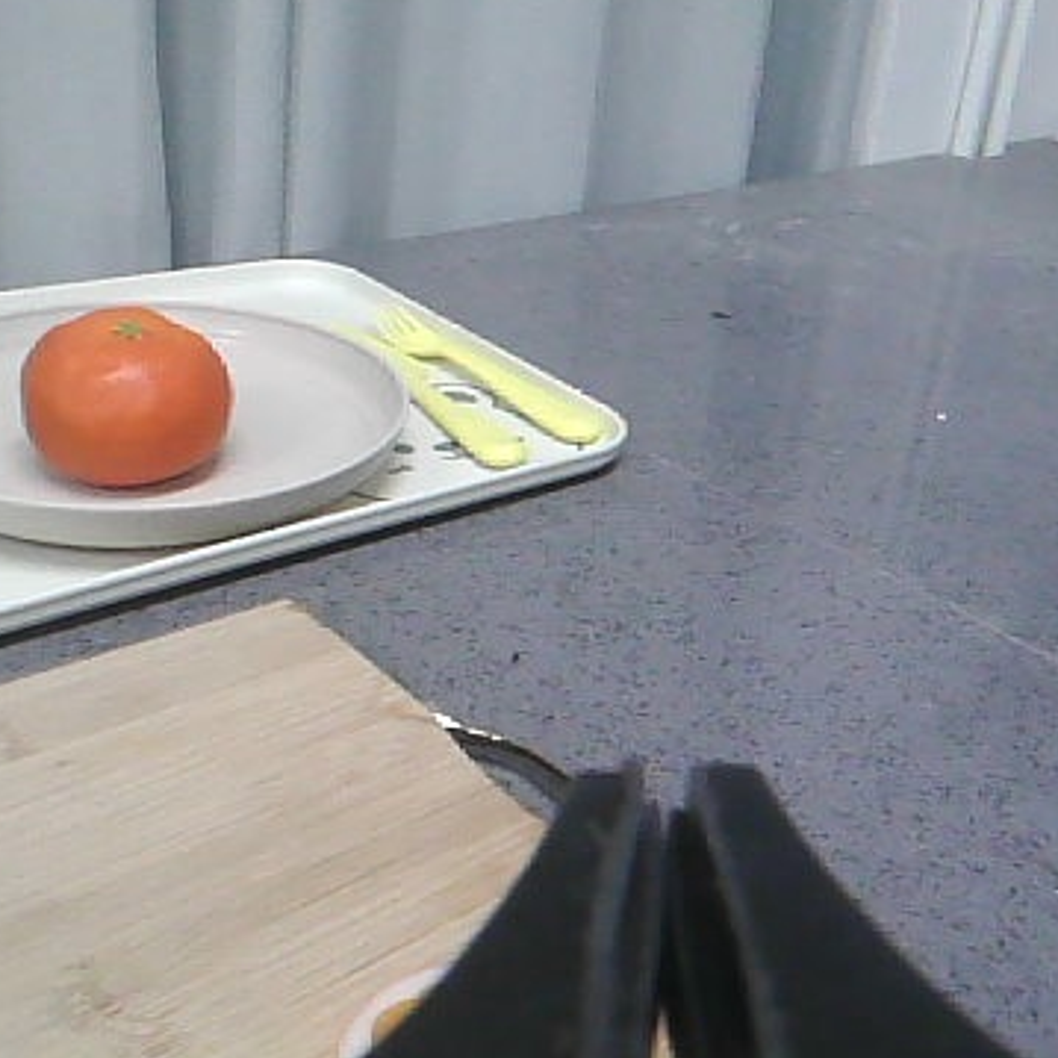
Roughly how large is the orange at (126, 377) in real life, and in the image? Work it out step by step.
True size: about 6.5 cm
Opposite edges: (126, 307), (126, 484)
Size in the image = 484 - 307 = 177 px
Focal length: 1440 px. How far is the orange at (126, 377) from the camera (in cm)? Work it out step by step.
Distance from the camera = focal length * true size / size in the image = 1440 * 6.5 / 177 = 52.9 cm
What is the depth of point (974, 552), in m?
0.580
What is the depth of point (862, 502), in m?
0.610
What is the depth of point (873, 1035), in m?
0.078
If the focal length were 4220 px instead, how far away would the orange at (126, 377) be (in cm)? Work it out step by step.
Distance from the camera = focal length * true size / size in the image = 4220 * 6.5 / 177 = 155.0 cm
